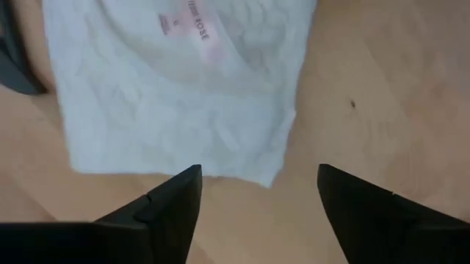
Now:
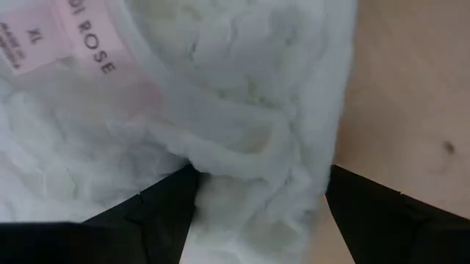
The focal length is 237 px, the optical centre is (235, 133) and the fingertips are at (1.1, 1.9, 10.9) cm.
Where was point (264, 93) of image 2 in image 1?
[266, 66]
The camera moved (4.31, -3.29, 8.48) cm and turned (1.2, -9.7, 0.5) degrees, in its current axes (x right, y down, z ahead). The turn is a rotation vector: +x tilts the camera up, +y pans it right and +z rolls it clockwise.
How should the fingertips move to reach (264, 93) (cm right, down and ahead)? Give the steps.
In image 1: (266, 66)
Lens distortion: small
With the camera's turn undone = (266, 66) rotated by (-1.2, 9.7, -0.5) degrees = (307, 68)
Disparity in x = 307 - 264 = 43 px
Pixels from centre = 307 - 235 = 72 px
Depth = (focal length * move right - pixels from centre * move ahead) / disparity = (237 * 4.31 - 72 * 8.48) / 43 = (1021.47 - 610.56) / 43 = 410.91 / 43 = 9.6 cm
Right of the camera = (x - centre x) * depth / focal length = (264 - 235) * 9.6 / 237 = 1.2 cm
Down from the camera = (y - centre y) * depth / focal length = (93 - 133) * 9.6 / 237 = -1.6 cm
From the fingertips = (right, down, depth) - fingertips = (1.2, -1.6, 9.6) - (1.1, 1.9, 10.9) = (0.1, -3.5, -1.3) cm
Is that point where the fingertips would close? no
